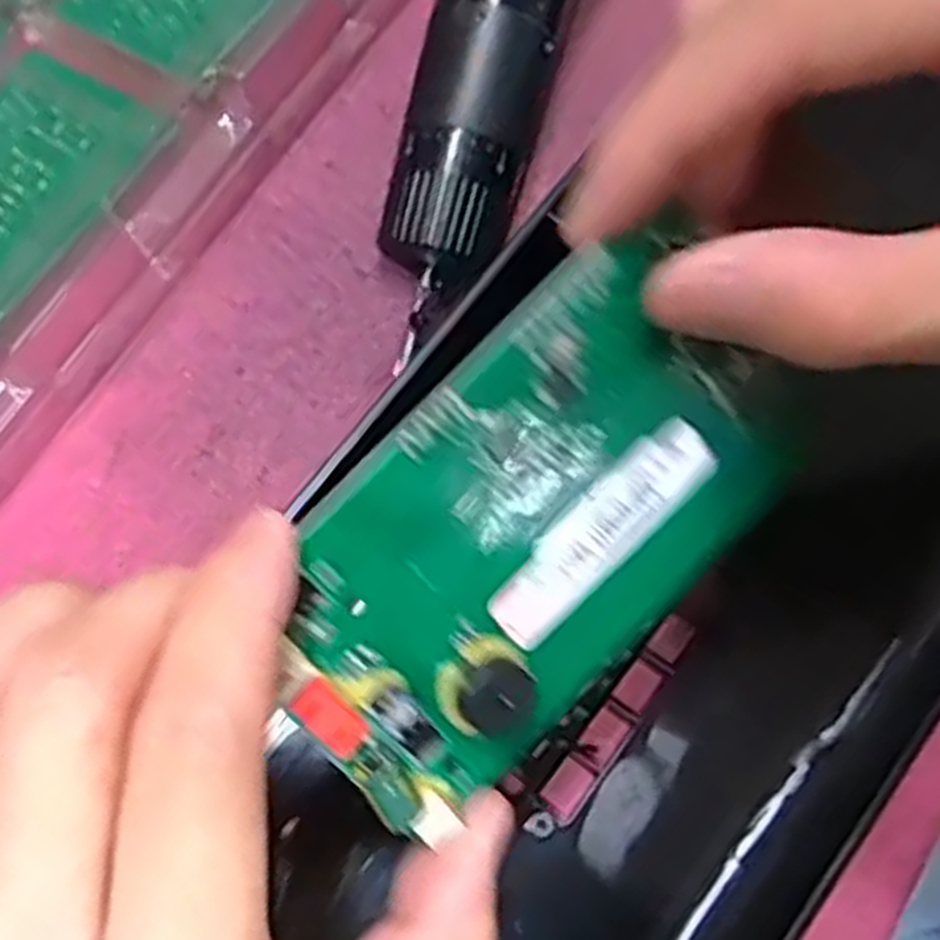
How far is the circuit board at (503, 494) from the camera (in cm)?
18.4
